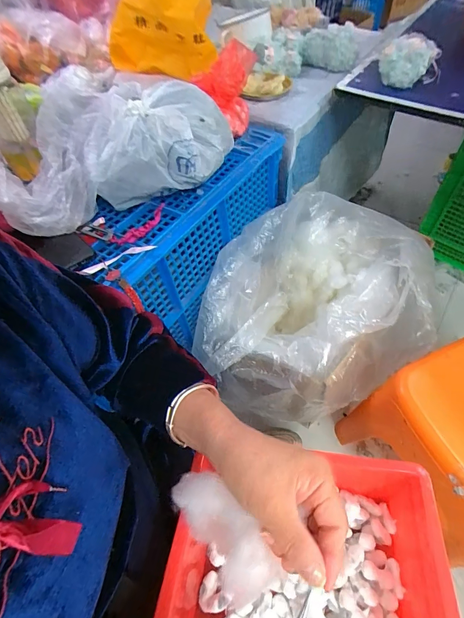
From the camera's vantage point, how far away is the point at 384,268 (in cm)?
69.1

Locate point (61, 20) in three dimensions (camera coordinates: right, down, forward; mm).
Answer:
(-363, -614, 785)

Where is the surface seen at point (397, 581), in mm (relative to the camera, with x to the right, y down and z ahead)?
(172, 283, 300)

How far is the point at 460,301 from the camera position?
1.08 meters

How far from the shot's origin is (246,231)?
2.164 ft

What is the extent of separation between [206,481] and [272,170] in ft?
2.07

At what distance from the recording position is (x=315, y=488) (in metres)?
0.23

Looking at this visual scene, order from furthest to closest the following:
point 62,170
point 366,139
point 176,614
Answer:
1. point 366,139
2. point 62,170
3. point 176,614

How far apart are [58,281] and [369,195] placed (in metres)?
1.44

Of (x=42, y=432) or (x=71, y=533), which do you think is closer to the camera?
(x=71, y=533)

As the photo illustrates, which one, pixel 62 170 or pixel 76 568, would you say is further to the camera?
pixel 62 170

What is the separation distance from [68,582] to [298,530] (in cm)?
18.4

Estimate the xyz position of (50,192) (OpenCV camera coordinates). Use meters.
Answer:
(-0.253, -0.160, 0.489)

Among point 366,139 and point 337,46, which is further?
point 366,139

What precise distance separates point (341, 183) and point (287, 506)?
1.20m

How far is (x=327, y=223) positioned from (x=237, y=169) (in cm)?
23.2

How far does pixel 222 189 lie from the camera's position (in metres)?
0.60

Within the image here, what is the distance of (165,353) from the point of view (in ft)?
1.23

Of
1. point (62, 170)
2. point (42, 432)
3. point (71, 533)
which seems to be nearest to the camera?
point (71, 533)

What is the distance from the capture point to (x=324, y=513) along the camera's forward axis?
0.740 ft

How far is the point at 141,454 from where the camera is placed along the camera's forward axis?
0.39 metres

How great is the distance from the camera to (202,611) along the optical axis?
31.3 centimetres

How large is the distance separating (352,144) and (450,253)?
50.0 cm
